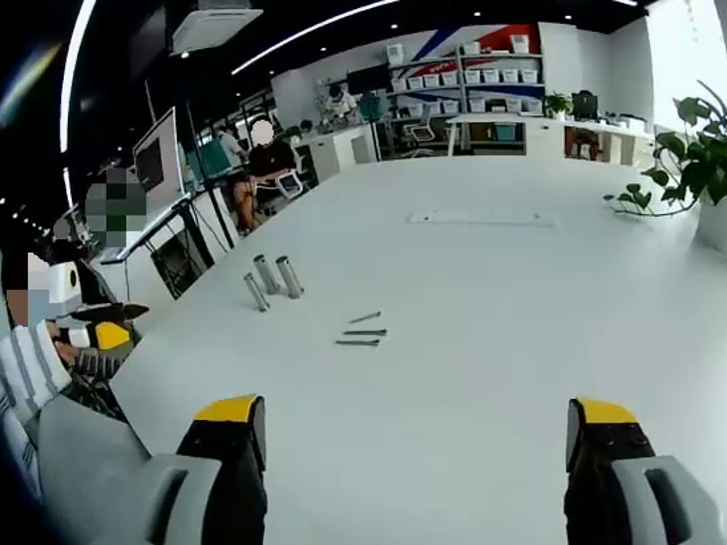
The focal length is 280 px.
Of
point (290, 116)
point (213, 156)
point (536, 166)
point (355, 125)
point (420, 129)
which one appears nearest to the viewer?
point (536, 166)

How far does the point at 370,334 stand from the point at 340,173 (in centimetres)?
89.4

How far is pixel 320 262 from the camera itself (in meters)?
0.497

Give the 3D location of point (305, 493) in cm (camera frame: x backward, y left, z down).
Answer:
(-17.9, 5.6, 18.3)

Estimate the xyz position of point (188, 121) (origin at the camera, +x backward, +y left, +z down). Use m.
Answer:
(-1.434, 1.226, -1.004)

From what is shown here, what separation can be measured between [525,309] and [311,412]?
26.1cm

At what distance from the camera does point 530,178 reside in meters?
0.637

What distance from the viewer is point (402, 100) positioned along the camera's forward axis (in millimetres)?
4559

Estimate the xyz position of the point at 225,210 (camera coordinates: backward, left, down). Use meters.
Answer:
(-1.982, 1.090, -0.477)

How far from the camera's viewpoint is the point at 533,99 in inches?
135.48

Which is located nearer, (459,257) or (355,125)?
(459,257)

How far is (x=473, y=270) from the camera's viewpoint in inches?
14.68

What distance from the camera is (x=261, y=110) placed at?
5462 millimetres

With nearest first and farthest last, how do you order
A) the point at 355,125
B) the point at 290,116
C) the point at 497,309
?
the point at 497,309 < the point at 355,125 < the point at 290,116

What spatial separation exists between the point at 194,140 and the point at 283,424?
195.9 centimetres

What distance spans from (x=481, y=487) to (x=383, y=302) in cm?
25.2

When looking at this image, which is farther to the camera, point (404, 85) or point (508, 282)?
point (404, 85)

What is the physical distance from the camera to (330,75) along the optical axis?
4.680 meters

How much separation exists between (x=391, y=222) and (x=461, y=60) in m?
4.984

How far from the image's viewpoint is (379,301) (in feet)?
1.209

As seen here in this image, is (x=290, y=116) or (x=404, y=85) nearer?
(x=404, y=85)

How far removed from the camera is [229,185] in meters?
2.184

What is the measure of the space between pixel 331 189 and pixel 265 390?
2.401 ft
